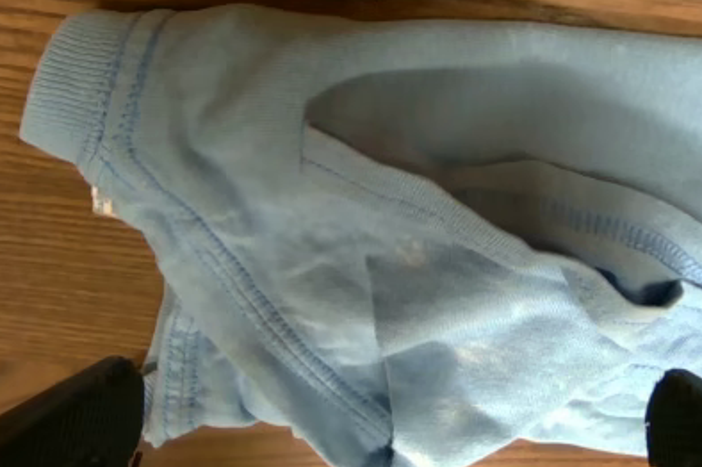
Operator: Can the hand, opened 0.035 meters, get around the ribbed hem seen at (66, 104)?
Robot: Yes.
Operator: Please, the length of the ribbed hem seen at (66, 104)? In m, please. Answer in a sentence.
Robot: The estimate for the length of the ribbed hem seen at (66, 104) is 0.039 meters.
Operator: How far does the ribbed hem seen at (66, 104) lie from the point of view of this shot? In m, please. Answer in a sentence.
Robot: The ribbed hem seen at (66, 104) is at a depth of 0.147 meters.
